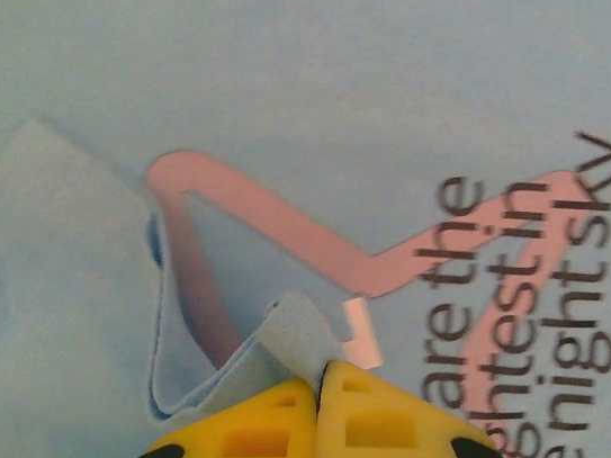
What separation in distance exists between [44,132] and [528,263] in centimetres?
16.0

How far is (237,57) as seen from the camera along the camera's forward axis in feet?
0.453

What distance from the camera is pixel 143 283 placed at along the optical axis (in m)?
0.142

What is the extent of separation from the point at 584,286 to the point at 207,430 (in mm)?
129

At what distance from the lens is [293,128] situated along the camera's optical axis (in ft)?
0.456

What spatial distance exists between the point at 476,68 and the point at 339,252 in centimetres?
7.2

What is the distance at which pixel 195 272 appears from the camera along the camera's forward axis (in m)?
0.142

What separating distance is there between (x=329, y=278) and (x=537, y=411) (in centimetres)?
8.2

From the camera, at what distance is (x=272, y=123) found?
13.9cm

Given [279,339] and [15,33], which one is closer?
[279,339]

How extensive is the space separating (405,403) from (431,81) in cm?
10.1

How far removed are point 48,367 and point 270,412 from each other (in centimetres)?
10.6

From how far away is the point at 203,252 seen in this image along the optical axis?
14.2 centimetres

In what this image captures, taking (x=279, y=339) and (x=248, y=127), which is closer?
(x=279, y=339)

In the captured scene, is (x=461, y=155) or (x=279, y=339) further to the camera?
(x=461, y=155)

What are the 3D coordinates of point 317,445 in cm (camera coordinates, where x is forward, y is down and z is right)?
(6.3, 3.1, 0.2)

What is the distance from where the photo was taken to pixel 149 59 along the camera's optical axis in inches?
5.45

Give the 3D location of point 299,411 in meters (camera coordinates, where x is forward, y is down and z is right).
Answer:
(0.073, 0.030, -0.001)

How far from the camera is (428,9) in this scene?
0.447 ft

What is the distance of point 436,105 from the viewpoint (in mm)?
138

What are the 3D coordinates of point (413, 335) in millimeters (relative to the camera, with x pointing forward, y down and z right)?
(142, 35, 35)
